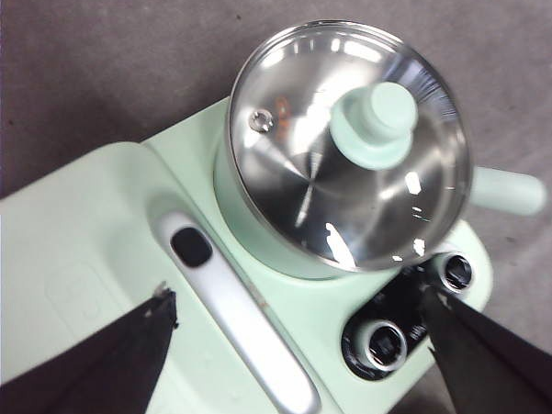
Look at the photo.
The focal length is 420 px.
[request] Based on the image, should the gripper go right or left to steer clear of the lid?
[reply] left
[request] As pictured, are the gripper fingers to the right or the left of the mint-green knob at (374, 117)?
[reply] left
